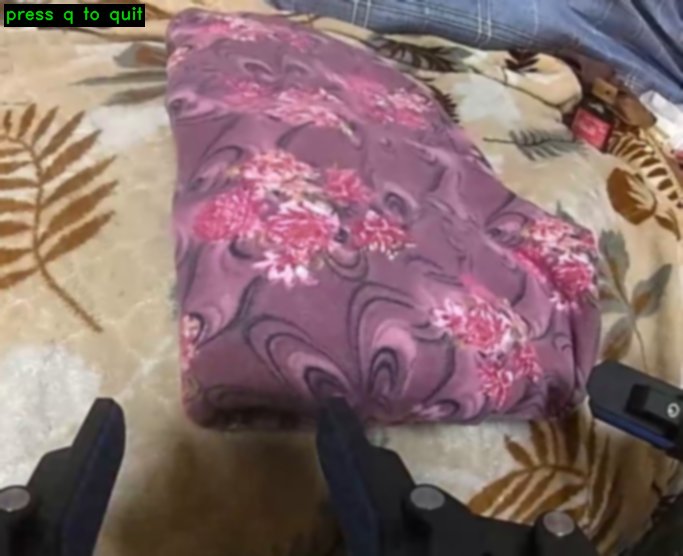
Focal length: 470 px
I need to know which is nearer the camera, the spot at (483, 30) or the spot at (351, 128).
The spot at (351, 128)
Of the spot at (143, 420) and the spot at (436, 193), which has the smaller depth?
The spot at (143, 420)
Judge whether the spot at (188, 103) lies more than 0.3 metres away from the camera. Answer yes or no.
No
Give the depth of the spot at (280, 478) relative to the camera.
Approx. 0.176 metres
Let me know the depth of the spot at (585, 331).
Approx. 0.211 metres
